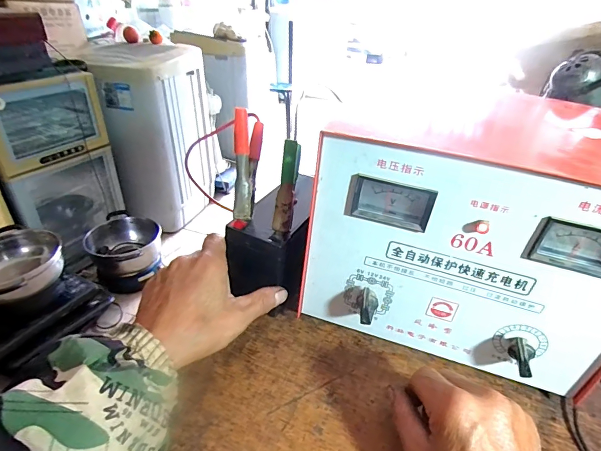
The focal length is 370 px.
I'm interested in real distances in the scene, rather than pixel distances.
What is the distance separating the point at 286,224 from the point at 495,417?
0.715ft

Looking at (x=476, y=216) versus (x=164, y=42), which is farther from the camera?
(x=164, y=42)

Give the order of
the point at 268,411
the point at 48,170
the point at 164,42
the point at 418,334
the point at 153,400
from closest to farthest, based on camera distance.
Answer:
the point at 153,400, the point at 268,411, the point at 418,334, the point at 48,170, the point at 164,42

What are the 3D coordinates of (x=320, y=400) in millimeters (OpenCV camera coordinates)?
(18, 154, 327)

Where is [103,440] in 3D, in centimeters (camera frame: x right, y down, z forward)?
(-11.7, 12.7, 22.0)

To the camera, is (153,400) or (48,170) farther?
(48,170)

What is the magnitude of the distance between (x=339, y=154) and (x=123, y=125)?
1401mm

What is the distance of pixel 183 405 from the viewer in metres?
0.314

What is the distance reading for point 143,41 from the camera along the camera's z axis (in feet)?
5.424

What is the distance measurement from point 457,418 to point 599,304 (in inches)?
5.80

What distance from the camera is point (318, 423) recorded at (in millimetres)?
311

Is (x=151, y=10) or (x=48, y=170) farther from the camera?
(x=151, y=10)

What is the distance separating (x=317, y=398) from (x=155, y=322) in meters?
0.154

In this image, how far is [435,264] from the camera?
30.8cm

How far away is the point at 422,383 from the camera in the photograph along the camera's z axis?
279 mm

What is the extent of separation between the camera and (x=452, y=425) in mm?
239

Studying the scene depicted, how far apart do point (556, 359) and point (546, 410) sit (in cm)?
5.7

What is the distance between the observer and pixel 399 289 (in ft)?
1.104

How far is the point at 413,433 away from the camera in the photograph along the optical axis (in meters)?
0.269

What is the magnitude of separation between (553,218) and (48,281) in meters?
1.220

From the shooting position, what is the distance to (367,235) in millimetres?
316

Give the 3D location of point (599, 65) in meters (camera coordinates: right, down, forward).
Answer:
(0.359, -0.192, 0.447)

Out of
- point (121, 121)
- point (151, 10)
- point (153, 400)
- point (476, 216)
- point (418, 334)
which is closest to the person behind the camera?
point (153, 400)
